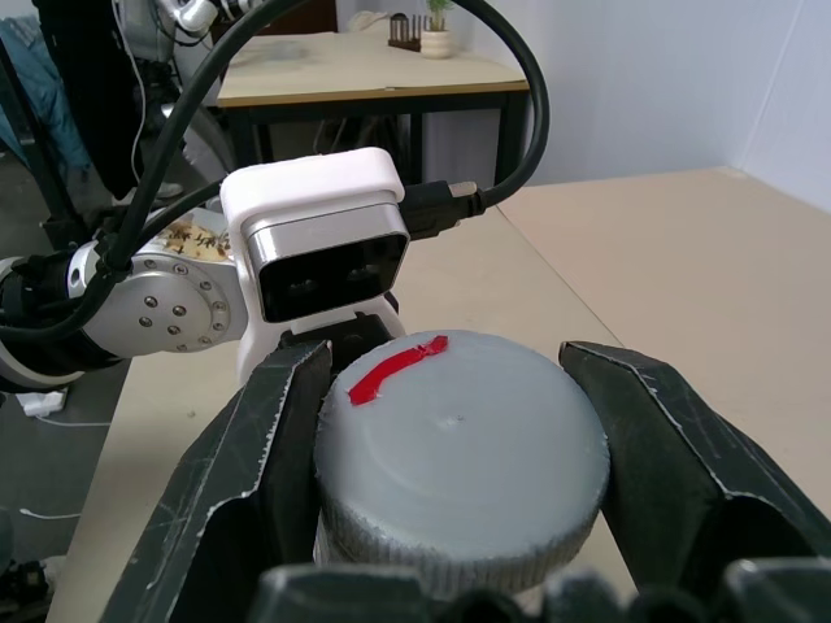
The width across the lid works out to 1.8in.
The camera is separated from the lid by 3.0in.
